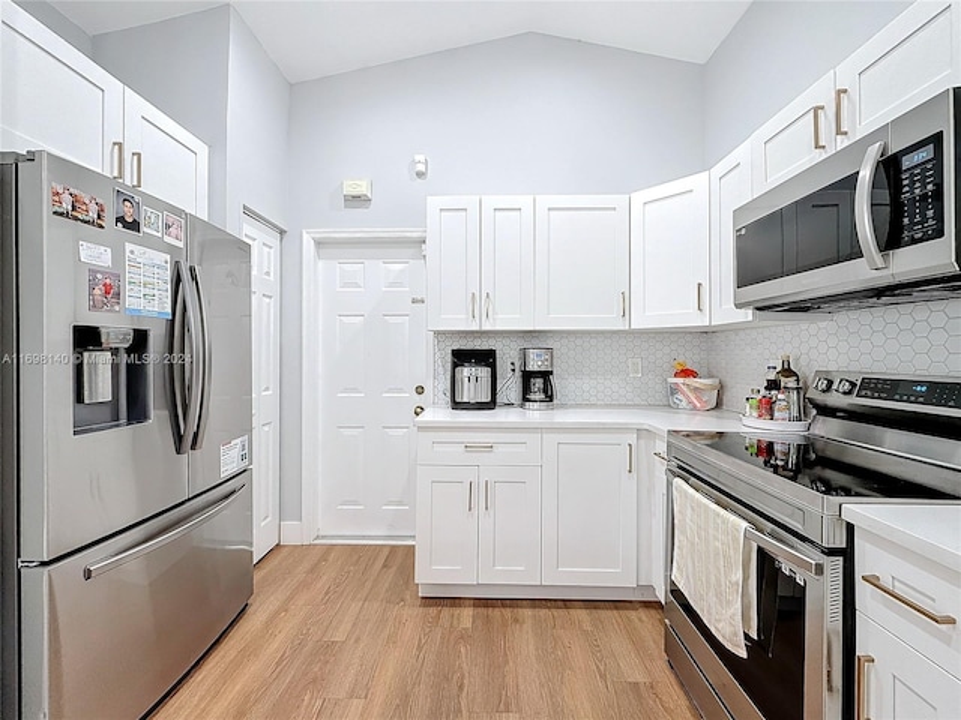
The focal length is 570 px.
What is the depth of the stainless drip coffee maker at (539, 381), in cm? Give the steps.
Opposite edges: (535, 347), (538, 409)
Physical span ~ 35.3 cm
Apparent span = sqrt((538 - 535)**2 + (409 - 347)**2) = 62 px
Depth = focal length * physical span / apparent span = 570 * 35.3 / 62 = 324.5 cm
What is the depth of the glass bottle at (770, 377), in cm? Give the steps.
Opposite edges: (770, 364), (771, 393)
Physical span ~ 12.8 cm
Apparent span = sqrt((771 - 770)**2 + (393 - 364)**2) = 29 px
Depth = focal length * physical span / apparent span = 570 * 12.8 / 29 = 251.6 cm
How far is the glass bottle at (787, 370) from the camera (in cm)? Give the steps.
Opposite edges: (787, 354), (787, 388)
Physical span ~ 14.6 cm
Apparent span = 388 - 354 = 34 px
Depth = focal length * physical span / apparent span = 570 * 14.6 / 34 = 244.8 cm
